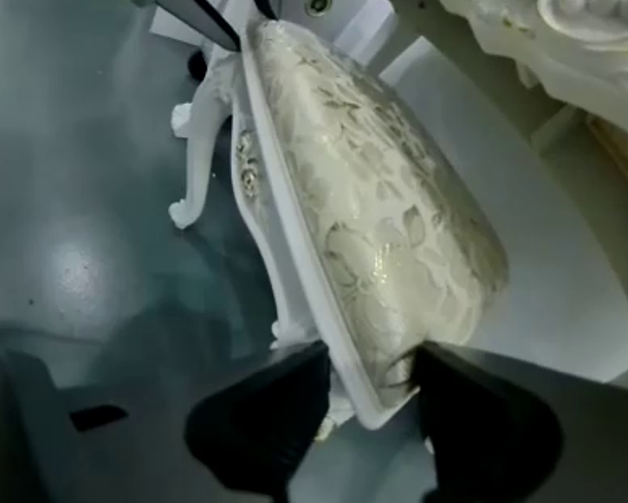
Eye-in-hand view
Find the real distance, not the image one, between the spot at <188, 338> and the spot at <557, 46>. 54.8 cm
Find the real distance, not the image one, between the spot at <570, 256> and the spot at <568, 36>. 44.2 cm
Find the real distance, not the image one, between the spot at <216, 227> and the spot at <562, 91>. 58.4 cm
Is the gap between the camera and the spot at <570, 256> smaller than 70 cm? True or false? True
